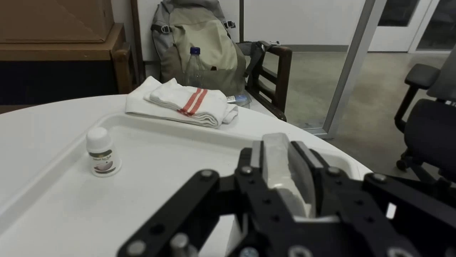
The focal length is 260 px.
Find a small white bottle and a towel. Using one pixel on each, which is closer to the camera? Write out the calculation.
Small white bottle: at (105, 161), depth ≈ 38.4 cm
Towel: at (187, 104), depth ≈ 51.3 cm
Compare the depths: 38.4 < 51.3
Answer: small white bottle
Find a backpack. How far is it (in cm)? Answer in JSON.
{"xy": [190, 24], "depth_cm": 104.6}
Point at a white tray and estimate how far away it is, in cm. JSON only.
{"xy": [73, 215], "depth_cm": 34.4}
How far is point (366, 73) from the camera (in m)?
3.103
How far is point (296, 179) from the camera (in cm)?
14.2
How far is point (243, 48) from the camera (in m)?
1.025
